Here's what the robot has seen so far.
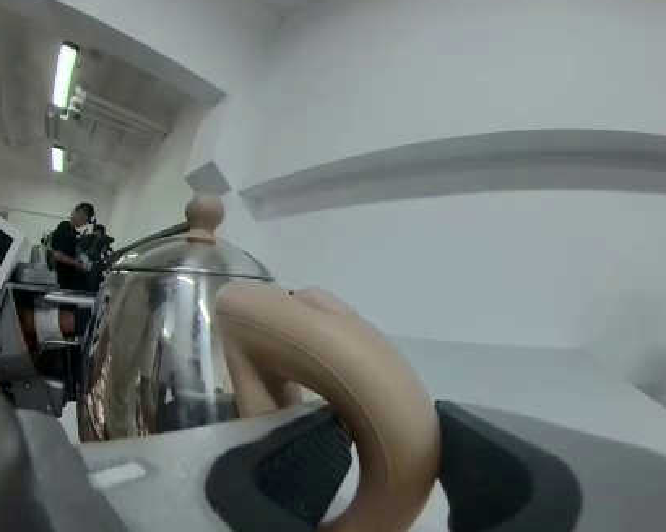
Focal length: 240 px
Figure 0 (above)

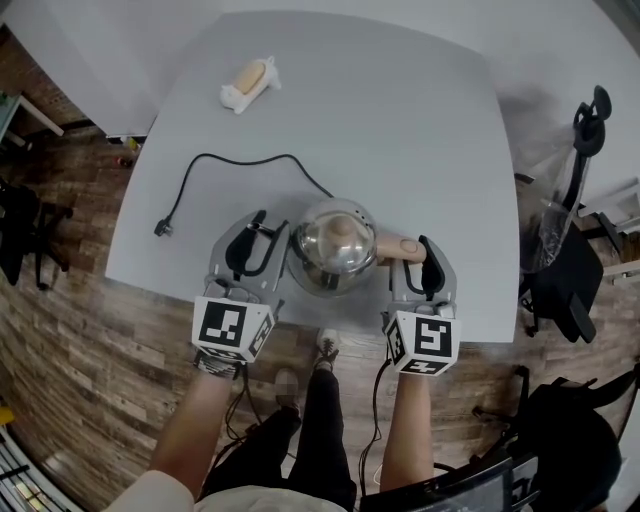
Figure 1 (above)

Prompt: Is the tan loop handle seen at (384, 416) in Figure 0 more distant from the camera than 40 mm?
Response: Yep.

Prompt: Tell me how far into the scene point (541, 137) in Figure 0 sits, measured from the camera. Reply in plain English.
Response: Relative to the camera, point (541, 137) in Figure 0 sits at a depth of 504 mm.

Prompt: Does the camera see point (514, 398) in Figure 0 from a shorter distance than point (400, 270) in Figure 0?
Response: Yep.

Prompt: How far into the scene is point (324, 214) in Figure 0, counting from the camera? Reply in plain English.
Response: The estimated depth of point (324, 214) in Figure 0 from the camera is 1077 mm.

